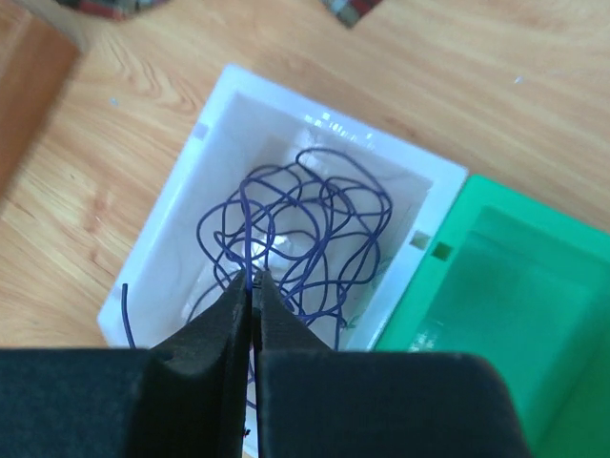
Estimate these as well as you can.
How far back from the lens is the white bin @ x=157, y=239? 193 mm.
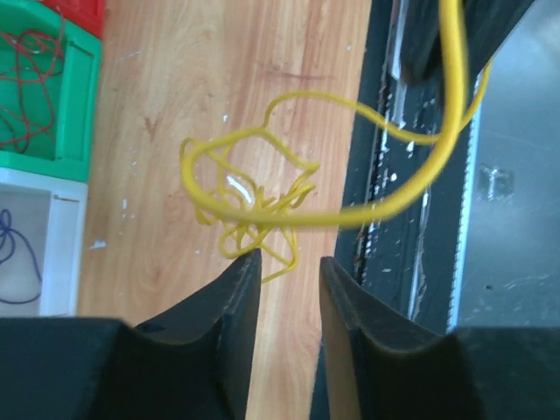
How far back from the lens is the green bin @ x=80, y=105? 306 mm.
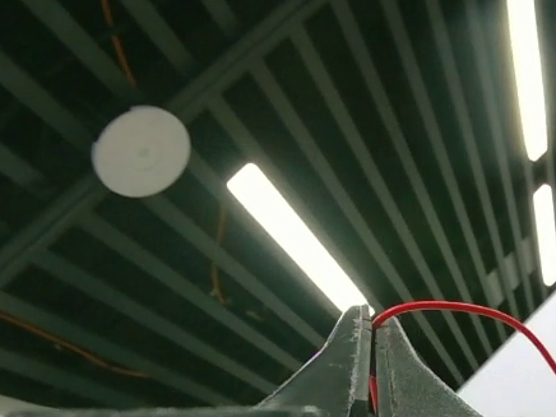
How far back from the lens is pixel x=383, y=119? 1882 mm.
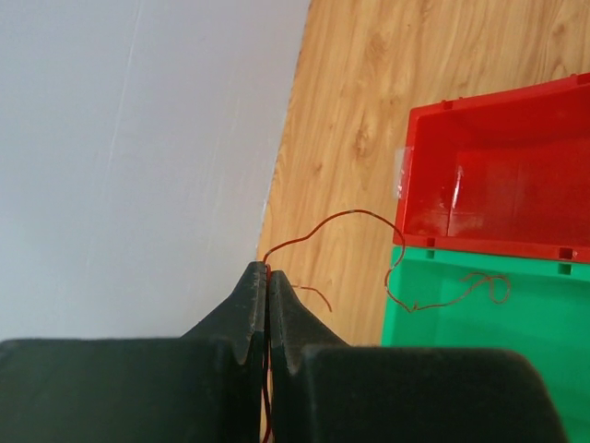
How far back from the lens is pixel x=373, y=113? 478 mm.
